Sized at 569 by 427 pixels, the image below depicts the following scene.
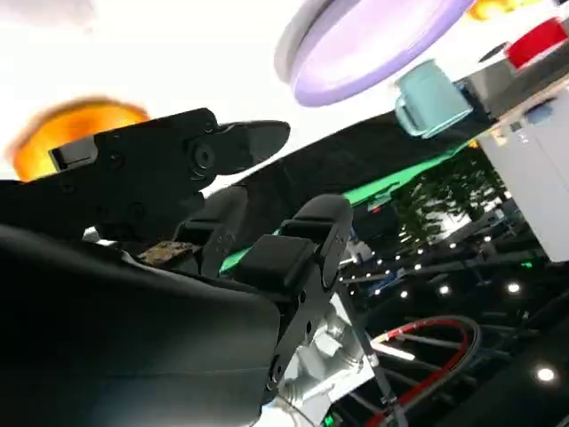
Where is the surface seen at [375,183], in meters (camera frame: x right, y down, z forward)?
(0.269, -0.098, 1.033)

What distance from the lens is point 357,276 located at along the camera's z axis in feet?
16.397

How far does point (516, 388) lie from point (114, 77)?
3514 millimetres

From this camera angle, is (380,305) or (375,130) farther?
(380,305)

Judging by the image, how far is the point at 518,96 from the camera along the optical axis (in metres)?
1.935

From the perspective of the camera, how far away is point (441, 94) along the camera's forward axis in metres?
0.508

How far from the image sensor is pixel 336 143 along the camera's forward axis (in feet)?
3.247

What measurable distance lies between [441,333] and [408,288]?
0.741 metres

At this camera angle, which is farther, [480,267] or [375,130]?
[480,267]

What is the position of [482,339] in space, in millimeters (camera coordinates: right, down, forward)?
(2075, 1292, 3629)

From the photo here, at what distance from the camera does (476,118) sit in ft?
3.751

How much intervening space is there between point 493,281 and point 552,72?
331.9 centimetres

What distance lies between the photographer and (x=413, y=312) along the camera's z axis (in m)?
4.681

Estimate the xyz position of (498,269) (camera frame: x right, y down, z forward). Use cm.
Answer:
(272.0, 68.0, 440.5)

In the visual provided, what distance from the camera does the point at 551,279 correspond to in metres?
3.975

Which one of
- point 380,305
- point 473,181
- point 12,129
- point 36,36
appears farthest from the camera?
point 380,305

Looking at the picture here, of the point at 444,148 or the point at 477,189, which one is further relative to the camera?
the point at 477,189

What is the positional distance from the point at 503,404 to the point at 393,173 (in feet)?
8.854

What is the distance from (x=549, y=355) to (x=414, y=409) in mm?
1288

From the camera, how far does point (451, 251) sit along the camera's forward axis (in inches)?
184.51

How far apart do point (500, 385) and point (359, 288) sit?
7.436 ft

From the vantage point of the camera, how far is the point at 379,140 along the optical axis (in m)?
1.026

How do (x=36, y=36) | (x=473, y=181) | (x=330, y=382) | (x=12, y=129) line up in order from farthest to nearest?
(x=473, y=181)
(x=330, y=382)
(x=12, y=129)
(x=36, y=36)
